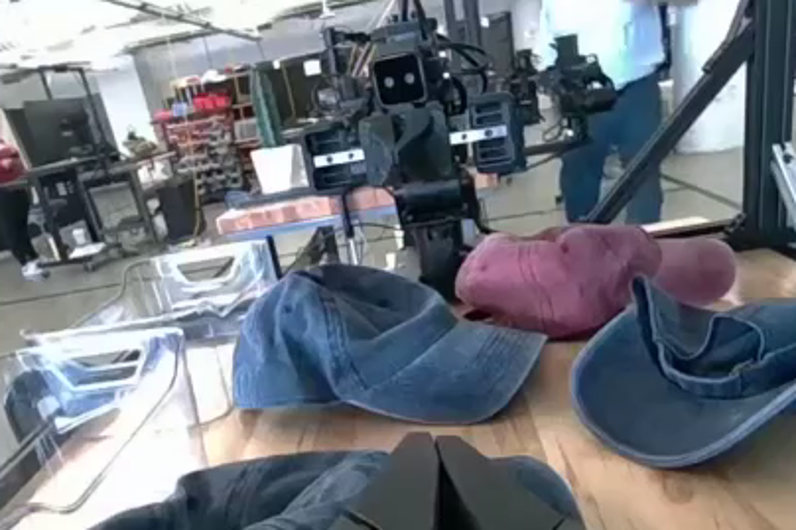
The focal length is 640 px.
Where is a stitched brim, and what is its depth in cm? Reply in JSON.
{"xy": [458, 383], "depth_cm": 48.8}
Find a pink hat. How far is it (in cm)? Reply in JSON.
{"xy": [546, 282], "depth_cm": 57.5}
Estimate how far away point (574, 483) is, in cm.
38.9
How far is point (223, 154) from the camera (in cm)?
397.5
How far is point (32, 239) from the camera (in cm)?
396.1
